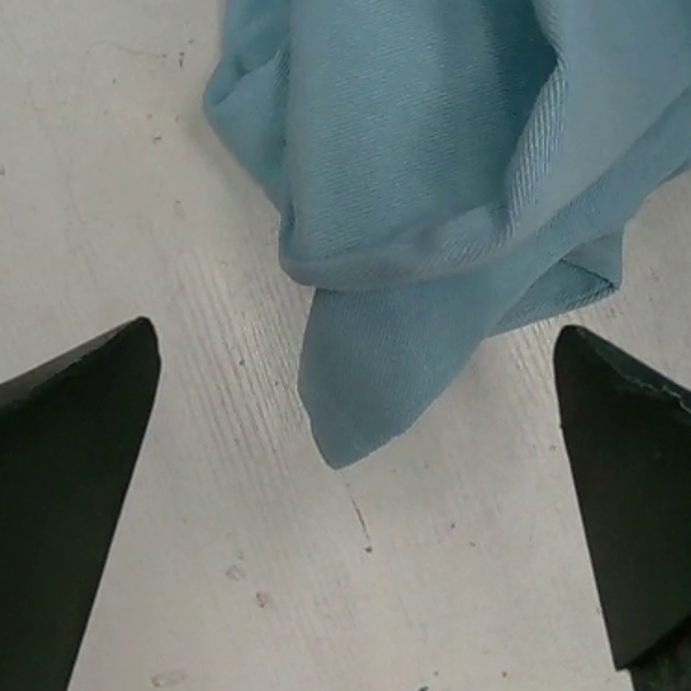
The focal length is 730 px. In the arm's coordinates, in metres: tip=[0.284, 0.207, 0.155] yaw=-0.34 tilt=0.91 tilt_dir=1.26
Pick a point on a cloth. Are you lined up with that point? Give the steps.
Cloth: pixel (502, 10)
Spot straight below the gripper: (372, 323)
Error right in the image: about 0.038 m
Error up in the image: about 0.095 m
Image right, in the arm's axes = (cos(yaw), sin(yaw)) = (cos(-0.34), sin(-0.34)) = (0.943, -0.333)
Image up, in the arm's axes = (-sin(yaw), cos(yaw)) = (0.333, 0.943)
Move = error right * image right + error up * image up = 0.038 * (0.943, -0.333) + 0.095 * (0.333, 0.943) = (0.067, 0.077) m
Target = tip + move = (0.284, 0.207) + (0.067, 0.077) = (0.351, 0.284) m
Distance to move = sqrt(0.067^2 + 0.077^2) = 0.102 m
Lined up (within 0.02 m)? 0.102 >= 0.02, so no
